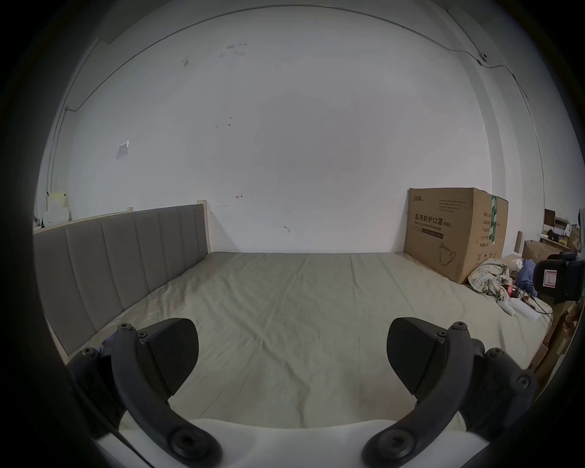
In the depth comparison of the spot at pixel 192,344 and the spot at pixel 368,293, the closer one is the spot at pixel 192,344.
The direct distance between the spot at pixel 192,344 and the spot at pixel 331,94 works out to 55.7 in.
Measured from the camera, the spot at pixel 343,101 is 37.8 in away.
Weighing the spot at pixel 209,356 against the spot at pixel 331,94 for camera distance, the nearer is the spot at pixel 209,356.
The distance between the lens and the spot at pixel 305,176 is 42.9 in.
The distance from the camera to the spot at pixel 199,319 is 17.8 in.
